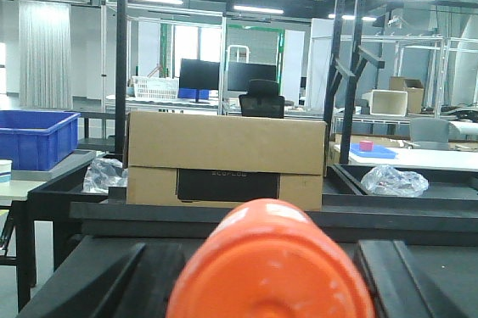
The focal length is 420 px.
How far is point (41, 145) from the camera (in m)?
1.461
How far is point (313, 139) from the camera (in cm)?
99.6
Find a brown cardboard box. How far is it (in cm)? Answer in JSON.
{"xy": [225, 156], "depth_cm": 97.5}
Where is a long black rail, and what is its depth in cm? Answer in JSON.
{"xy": [424, 218], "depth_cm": 101.9}
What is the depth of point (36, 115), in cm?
176.0
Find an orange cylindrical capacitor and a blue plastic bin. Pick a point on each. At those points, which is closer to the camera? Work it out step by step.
Orange cylindrical capacitor: at (270, 300), depth ≈ 8.1 cm
Blue plastic bin: at (34, 139), depth ≈ 145.7 cm
Comparison: 8.1 < 145.7
Answer: orange cylindrical capacitor
